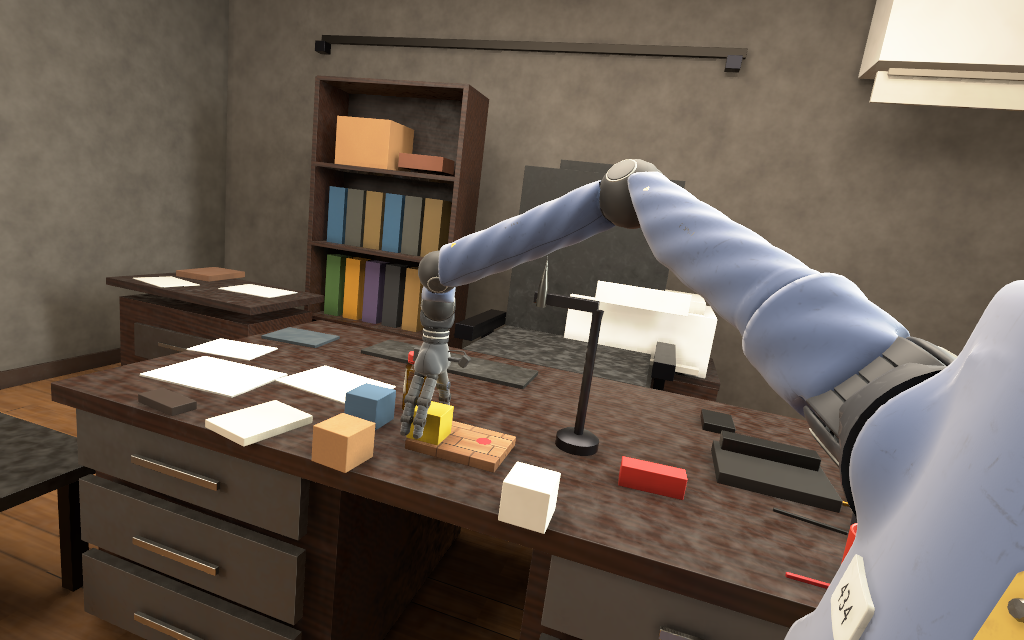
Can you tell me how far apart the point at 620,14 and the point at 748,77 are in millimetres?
836

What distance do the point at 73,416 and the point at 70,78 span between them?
1927mm

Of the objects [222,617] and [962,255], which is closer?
[222,617]

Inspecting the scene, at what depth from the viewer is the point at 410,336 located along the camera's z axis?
304.5 cm

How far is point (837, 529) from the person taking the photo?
1.063 meters

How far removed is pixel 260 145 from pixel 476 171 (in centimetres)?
200.3

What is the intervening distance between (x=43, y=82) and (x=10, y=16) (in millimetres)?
315

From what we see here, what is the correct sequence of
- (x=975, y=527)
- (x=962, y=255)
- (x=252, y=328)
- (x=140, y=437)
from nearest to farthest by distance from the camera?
(x=975, y=527), (x=140, y=437), (x=252, y=328), (x=962, y=255)

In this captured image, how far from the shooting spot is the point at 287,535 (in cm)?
115.2

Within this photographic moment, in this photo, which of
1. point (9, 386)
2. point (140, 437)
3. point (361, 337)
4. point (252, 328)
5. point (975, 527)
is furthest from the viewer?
point (9, 386)

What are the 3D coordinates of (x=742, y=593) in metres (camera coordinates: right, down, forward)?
(0.385, 0.457, 0.860)

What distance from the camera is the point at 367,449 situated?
1.104 meters

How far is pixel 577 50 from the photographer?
10.281ft

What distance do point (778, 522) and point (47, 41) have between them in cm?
406.4

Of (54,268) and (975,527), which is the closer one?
(975,527)

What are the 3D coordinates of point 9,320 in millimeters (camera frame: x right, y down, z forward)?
(-2816, 3, 2885)

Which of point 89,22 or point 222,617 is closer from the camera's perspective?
point 222,617

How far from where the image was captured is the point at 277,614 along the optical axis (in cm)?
119.8

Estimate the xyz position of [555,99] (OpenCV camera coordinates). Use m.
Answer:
(0.274, -1.389, 3.244)

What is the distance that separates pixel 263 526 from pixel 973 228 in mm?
3502

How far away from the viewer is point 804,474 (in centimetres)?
125.3

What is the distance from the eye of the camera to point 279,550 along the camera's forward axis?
1167mm

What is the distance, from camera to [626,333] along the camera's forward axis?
2597 millimetres
